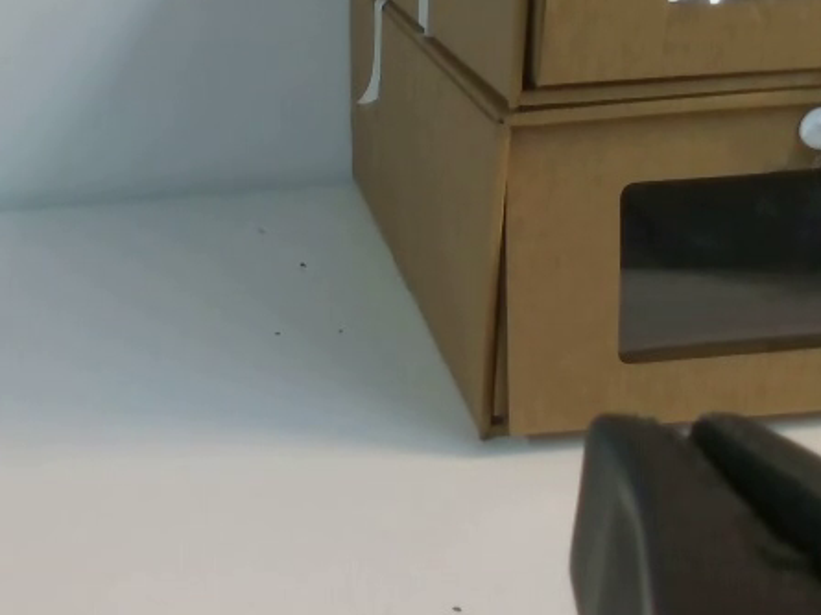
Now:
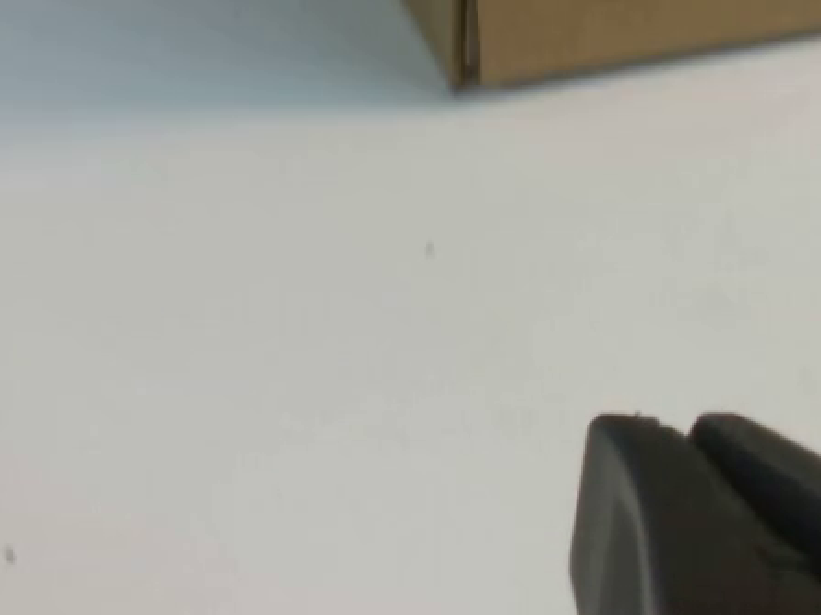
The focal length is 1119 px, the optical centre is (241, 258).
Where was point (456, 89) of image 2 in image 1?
[485, 436]
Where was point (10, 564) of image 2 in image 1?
out of view
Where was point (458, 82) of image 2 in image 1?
[487, 430]
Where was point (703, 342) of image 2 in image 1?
out of view
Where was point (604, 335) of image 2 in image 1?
out of view
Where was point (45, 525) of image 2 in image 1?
out of view
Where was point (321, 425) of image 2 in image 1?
out of view
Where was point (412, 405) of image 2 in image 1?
out of view
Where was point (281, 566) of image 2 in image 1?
out of view
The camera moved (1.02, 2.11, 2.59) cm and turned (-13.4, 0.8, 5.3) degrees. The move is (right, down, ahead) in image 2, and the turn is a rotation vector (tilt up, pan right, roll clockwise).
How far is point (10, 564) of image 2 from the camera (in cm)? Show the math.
In image 1: out of view, so can't triangulate
Depth by eye ≈ 31.0 cm
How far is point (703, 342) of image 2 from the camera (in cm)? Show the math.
In image 1: out of view, so can't triangulate
Depth by eye ≈ 33.9 cm
